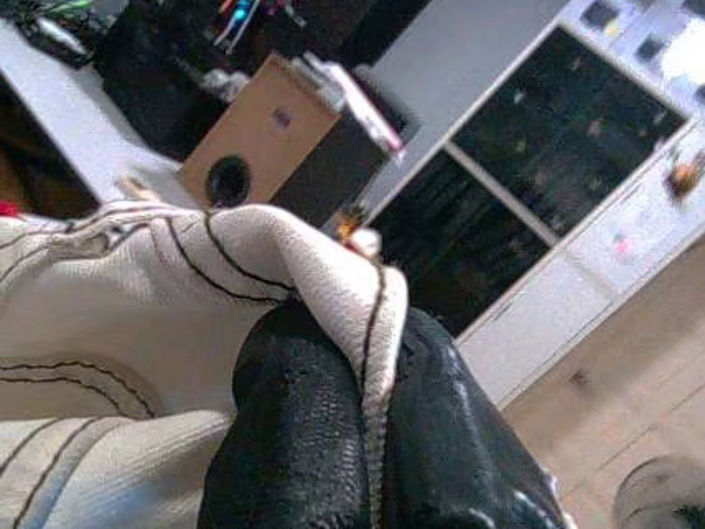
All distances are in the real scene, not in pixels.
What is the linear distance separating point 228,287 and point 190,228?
11 millimetres

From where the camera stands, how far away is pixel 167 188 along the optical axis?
1097mm

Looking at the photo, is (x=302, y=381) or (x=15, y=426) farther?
(x=15, y=426)

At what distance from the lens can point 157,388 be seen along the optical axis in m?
0.11

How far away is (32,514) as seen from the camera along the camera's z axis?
8.2 centimetres

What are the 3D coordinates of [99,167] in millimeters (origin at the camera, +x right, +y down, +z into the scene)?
(-381, -146, 983)

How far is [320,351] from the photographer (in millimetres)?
71

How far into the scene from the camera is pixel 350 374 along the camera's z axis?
0.232 ft

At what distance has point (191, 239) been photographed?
3.89 inches

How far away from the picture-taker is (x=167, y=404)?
4.39 inches

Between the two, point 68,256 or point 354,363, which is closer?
point 354,363

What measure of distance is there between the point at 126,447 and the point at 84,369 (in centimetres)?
3.3

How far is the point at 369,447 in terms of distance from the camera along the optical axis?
6.7cm

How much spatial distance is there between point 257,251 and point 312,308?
17 millimetres

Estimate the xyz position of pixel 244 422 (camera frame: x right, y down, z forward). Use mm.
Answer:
(-11, 16, 65)

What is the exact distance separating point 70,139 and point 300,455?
103.3cm

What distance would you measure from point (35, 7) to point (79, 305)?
1.30 meters

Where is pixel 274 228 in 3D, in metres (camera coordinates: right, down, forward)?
(-0.010, -0.005, 0.089)

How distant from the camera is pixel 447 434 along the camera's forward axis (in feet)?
0.21
